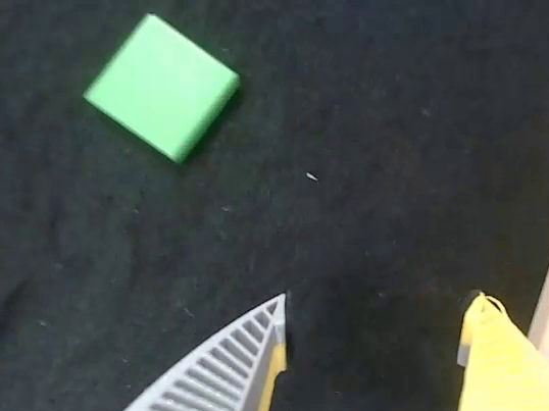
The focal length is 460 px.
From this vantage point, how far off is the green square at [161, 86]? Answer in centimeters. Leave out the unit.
15.5
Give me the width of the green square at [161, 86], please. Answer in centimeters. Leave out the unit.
3.8
